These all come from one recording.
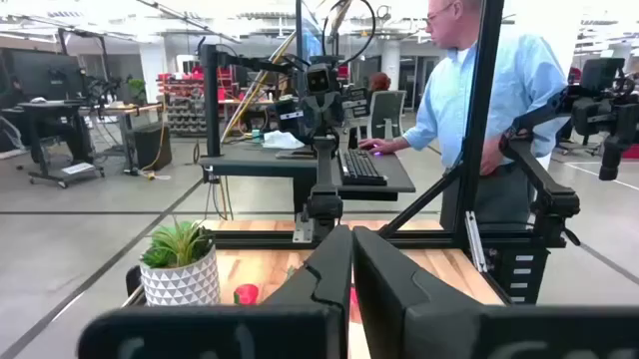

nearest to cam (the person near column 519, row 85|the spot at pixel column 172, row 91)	the person near column 519, row 85
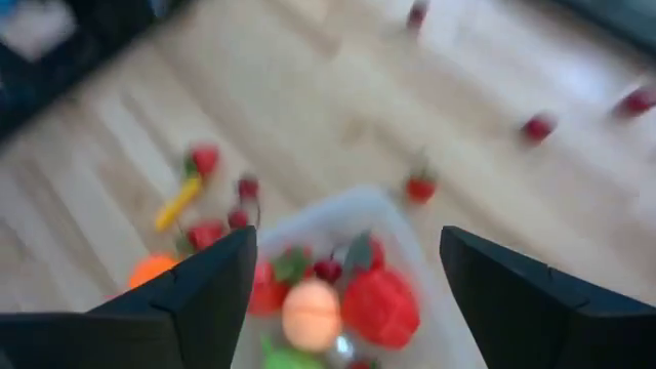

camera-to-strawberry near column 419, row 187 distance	31 centimetres
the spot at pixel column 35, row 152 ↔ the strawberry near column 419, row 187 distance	44 centimetres
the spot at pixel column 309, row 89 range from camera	37 centimetres
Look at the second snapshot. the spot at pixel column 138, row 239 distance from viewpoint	34 centimetres
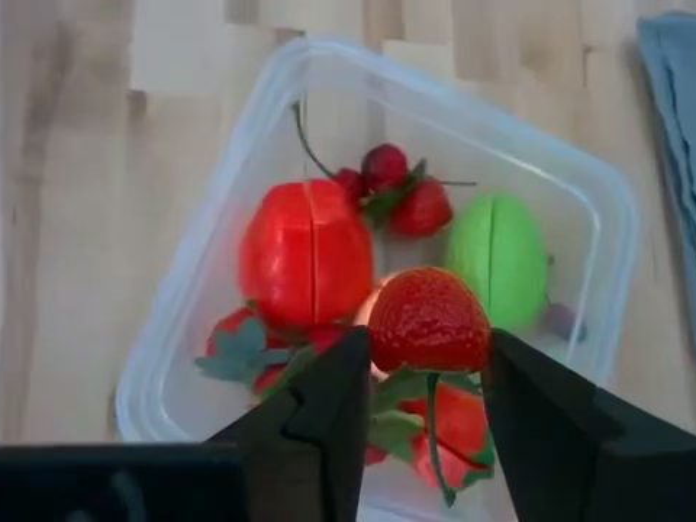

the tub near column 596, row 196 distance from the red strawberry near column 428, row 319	15 centimetres
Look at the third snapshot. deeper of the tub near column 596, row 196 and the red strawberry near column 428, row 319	the tub
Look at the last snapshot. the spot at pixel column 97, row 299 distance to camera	22 centimetres
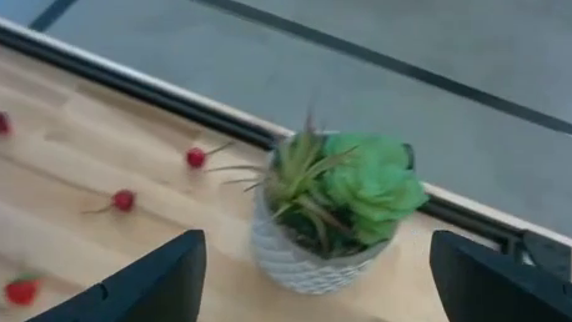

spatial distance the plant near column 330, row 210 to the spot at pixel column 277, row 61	153 centimetres
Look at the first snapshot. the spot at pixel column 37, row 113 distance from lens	380 centimetres
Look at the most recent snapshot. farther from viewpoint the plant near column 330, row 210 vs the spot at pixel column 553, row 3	the spot at pixel column 553, row 3
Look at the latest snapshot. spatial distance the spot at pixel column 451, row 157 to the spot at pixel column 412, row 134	18 centimetres
